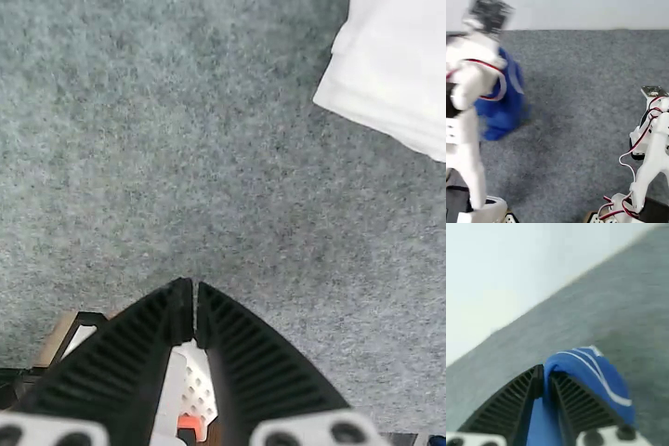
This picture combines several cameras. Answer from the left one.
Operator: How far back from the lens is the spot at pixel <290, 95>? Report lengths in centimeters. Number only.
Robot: 17.4
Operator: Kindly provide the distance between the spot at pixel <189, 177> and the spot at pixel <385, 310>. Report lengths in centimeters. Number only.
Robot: 12.9
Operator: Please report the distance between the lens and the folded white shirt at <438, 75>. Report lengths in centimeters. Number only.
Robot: 14.1
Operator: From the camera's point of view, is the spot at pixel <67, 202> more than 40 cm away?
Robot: No.
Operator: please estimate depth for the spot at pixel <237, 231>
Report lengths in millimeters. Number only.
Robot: 209
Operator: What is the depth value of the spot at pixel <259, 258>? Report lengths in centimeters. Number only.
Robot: 21.7
